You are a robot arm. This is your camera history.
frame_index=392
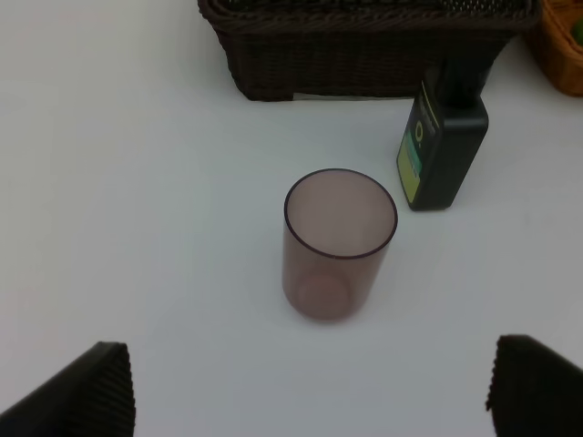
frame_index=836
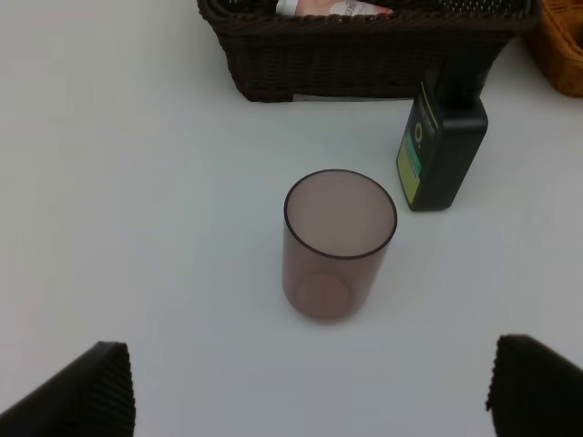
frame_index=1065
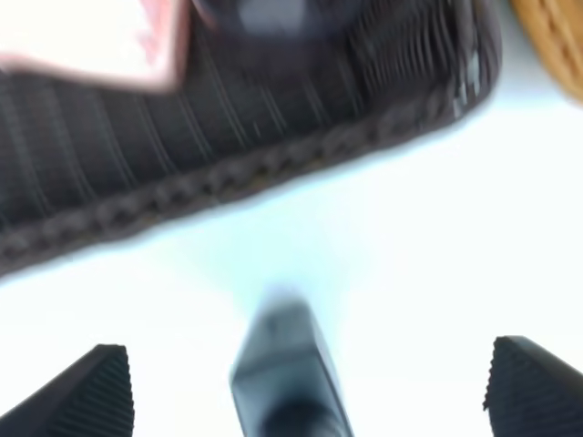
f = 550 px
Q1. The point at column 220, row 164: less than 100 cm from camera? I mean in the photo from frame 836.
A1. yes

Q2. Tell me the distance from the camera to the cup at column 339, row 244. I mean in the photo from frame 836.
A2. roughly 40 cm

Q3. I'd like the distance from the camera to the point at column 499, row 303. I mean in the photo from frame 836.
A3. roughly 42 cm

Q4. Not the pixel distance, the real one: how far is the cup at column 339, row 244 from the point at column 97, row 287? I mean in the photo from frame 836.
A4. roughly 18 cm

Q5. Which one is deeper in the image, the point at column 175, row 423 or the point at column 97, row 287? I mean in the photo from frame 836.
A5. the point at column 97, row 287

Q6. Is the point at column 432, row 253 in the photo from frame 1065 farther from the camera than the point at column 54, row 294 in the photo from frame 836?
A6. no

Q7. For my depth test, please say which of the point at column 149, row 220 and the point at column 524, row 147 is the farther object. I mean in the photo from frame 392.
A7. the point at column 524, row 147

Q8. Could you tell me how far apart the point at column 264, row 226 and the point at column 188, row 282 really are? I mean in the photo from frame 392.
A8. roughly 8 cm

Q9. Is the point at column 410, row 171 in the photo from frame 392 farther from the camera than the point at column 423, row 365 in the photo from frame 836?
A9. yes

